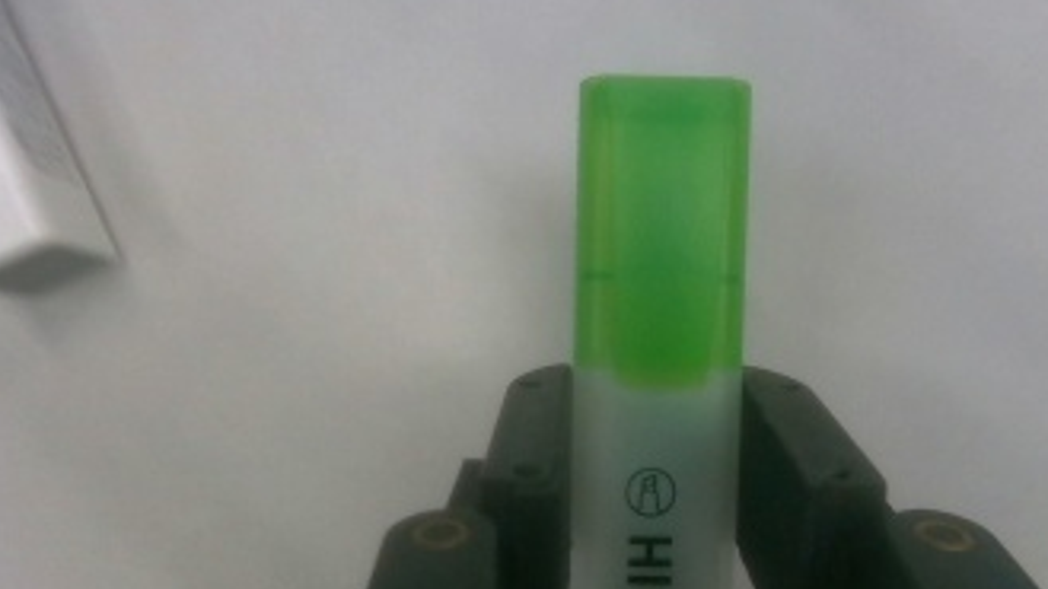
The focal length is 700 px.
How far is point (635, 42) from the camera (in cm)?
14.0
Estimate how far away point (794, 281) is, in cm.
13.7
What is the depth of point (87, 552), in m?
0.14
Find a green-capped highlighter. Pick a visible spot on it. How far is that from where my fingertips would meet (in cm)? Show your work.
Where the fingertips would meet: at (646, 413), depth ~ 11.2 cm
Green-capped highlighter: at (660, 125), depth ~ 7.8 cm
Ahead = object depth - fingertip depth = 7.8 - 11.2 = -3.4 cm
Right of the fingertips ~ -0.1 cm
Down from the fingertips ~ -3.4 cm
Straight-line distance = sqrt(ahead**2 + right**2 + down**2) = sqrt((-3.4)**2 + (-0.1)**2 + (-3.4)**2) = 4.8 cm
